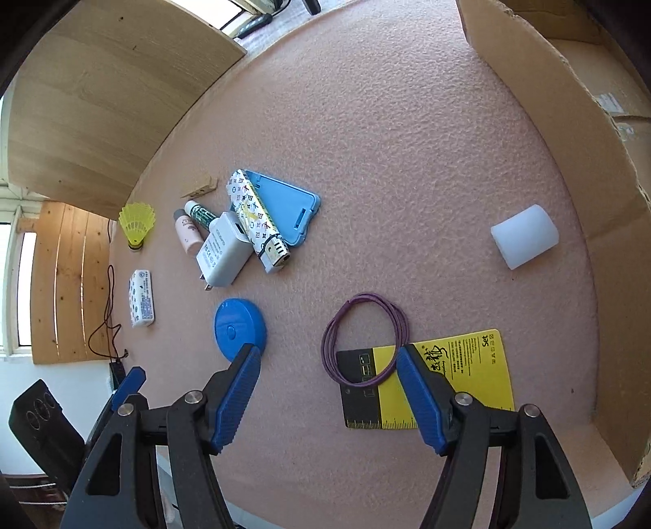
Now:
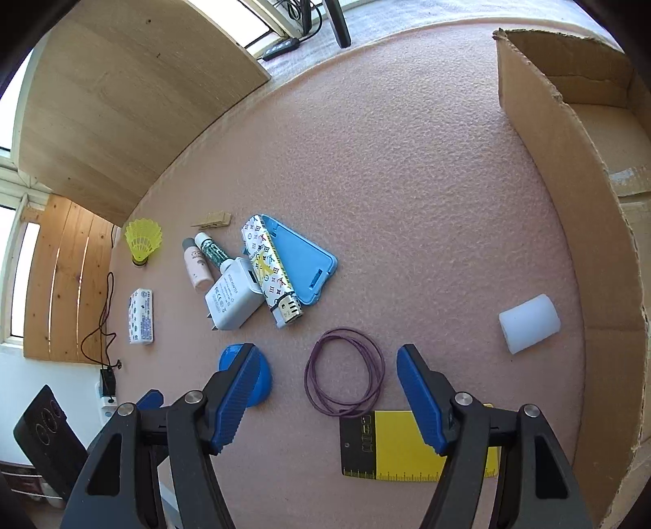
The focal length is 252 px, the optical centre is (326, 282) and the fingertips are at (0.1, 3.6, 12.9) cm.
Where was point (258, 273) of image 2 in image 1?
[244, 222]
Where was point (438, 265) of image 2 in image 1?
[419, 187]
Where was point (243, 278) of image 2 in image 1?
[229, 229]
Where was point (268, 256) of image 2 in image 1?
[252, 204]
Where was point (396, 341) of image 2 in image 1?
[386, 268]
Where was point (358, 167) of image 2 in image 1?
[333, 111]
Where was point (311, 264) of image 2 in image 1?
[295, 205]
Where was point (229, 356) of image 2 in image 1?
[223, 313]
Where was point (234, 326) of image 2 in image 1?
[226, 281]
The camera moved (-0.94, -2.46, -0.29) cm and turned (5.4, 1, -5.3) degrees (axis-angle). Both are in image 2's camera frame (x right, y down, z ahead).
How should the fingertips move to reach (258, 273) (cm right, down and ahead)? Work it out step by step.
In image 1: (244, 222)
Lens distortion: too large to triangulate
Depth ~ 17.0 cm
Right of the camera = (x - centre x) * depth / focal length = (258 - 326) * 17.0 / 252 = -4.6 cm
Down from the camera = (y - centre y) * depth / focal length = (273 - 282) * 17.0 / 252 = -0.6 cm
Offset = (right, down, depth) - fingertips = (-4.6, -0.6, 17.0) - (0.1, 3.6, 12.9) = (-4.7, -4.2, 4.1) cm
Would closing now pinch that exact spot? no
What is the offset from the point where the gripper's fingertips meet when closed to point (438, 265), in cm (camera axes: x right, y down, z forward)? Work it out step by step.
In image 1: (419, 187)
Lens distortion: too large to triangulate
Depth ~ 12.7 cm
Right of the camera ~ 6.0 cm
Down from the camera ~ -1.0 cm
Offset = (right, down, depth) - fingertips = (6.0, -1.0, 12.7) - (0.1, 3.6, 12.9) = (5.9, -4.6, -0.2) cm
Would closing now pinch that exact spot? no
